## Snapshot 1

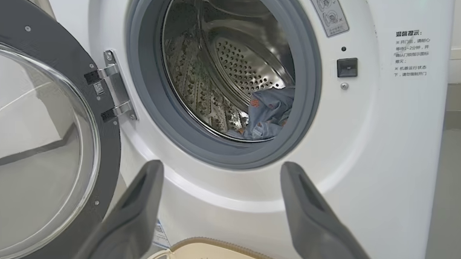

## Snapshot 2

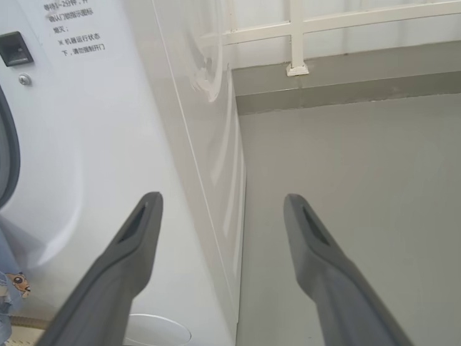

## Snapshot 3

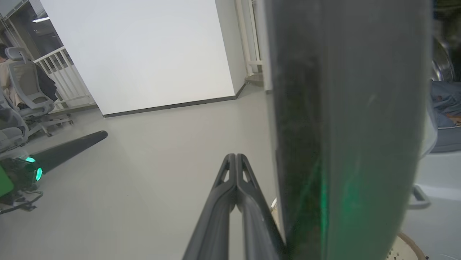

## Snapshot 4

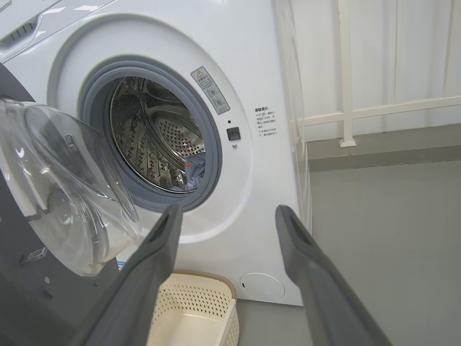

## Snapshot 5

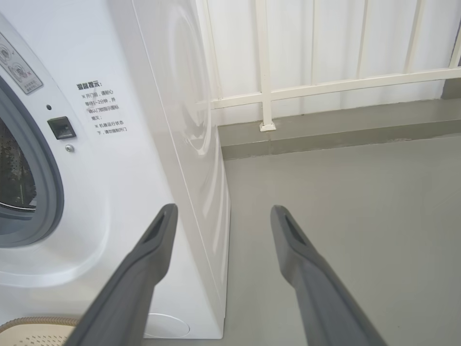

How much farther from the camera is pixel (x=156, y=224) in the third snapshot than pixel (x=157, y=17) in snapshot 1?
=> 12 centimetres
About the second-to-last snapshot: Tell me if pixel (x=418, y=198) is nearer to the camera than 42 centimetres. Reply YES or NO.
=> NO
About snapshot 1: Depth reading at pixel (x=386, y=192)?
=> 38 centimetres
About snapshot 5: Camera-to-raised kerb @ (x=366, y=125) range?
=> 98 centimetres
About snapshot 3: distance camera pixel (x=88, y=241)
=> 59 centimetres
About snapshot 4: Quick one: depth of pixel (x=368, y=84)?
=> 103 centimetres
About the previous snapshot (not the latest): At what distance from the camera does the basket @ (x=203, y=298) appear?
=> 58 centimetres
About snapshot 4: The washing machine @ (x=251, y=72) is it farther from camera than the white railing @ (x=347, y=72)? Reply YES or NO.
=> NO
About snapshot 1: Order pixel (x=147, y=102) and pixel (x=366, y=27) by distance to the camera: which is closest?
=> Pixel (x=366, y=27)
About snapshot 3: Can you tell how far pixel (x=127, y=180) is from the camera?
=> 85 centimetres
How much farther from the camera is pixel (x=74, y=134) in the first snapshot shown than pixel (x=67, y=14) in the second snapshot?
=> 34 centimetres
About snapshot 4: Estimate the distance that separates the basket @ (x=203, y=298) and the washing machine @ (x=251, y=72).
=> 52 centimetres
